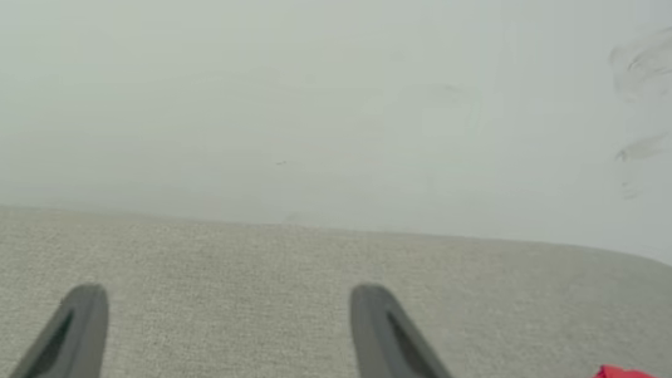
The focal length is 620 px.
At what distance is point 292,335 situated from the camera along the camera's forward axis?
355 mm

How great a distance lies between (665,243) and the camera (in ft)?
2.407

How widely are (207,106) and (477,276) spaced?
1.102 feet

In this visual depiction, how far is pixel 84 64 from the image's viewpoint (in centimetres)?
61.7

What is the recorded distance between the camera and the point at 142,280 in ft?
1.279

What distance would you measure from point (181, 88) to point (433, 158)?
0.274 metres

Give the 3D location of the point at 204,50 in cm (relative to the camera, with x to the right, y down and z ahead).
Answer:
(-13.3, -13.9, 62.1)

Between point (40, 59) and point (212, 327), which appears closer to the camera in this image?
point (212, 327)

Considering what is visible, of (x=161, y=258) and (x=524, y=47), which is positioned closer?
(x=161, y=258)

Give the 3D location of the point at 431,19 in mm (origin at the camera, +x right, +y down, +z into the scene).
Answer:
(86, -158, 625)

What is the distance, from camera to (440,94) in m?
0.655

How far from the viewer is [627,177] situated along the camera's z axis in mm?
700

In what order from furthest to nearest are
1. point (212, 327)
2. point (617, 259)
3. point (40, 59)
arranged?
point (40, 59) > point (617, 259) > point (212, 327)

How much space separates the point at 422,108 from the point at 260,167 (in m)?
0.177

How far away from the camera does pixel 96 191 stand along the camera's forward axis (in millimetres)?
673

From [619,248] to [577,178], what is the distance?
10.3 centimetres

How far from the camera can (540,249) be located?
51.9 centimetres

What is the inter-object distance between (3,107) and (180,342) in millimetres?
440

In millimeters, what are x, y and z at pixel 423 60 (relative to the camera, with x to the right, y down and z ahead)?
(82, -123, 641)

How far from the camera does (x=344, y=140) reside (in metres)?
0.667

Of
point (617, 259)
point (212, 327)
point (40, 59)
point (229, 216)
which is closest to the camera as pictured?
point (212, 327)

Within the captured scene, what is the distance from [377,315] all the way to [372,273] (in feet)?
1.132

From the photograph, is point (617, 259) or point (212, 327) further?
point (617, 259)
